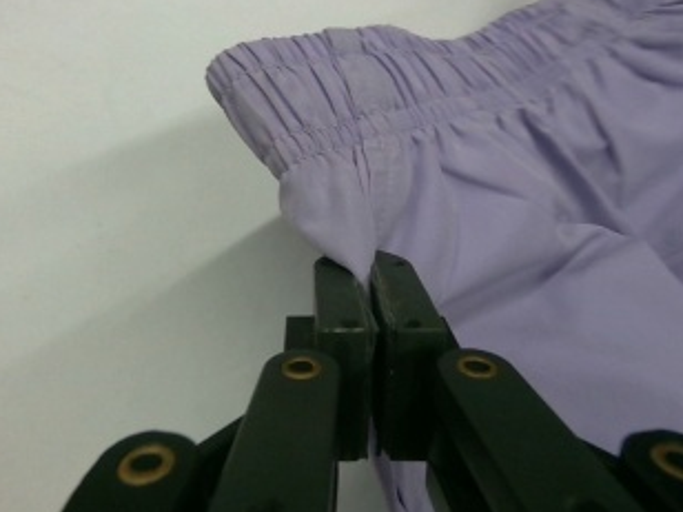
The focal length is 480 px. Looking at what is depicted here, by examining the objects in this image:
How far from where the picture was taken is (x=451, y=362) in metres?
0.073

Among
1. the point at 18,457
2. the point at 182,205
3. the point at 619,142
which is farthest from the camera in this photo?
the point at 619,142

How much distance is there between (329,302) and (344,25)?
0.649ft

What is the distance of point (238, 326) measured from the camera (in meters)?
0.163

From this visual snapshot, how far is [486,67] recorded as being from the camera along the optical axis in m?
0.177

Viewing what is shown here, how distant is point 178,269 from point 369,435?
107 mm

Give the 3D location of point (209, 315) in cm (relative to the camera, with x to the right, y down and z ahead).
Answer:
(-4.5, 2.1, 16.3)

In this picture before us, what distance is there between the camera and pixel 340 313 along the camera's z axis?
3.24 inches

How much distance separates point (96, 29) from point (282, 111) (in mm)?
157

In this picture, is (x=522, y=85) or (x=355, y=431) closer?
(x=355, y=431)

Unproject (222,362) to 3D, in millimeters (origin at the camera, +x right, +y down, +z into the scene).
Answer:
(-39, 35, 157)

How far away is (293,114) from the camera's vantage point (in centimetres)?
10.7

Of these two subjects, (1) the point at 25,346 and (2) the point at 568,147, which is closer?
(1) the point at 25,346

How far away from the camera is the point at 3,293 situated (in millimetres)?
152

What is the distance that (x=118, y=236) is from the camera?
0.169 m

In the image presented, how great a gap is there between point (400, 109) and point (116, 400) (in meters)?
0.123

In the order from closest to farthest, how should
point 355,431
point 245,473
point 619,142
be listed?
point 245,473 → point 355,431 → point 619,142

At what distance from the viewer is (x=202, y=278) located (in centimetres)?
16.8

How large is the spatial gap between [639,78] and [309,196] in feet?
0.626

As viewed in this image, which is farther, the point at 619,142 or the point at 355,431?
the point at 619,142

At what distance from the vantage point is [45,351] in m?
0.147

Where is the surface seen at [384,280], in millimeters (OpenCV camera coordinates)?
(8, 5, 92)
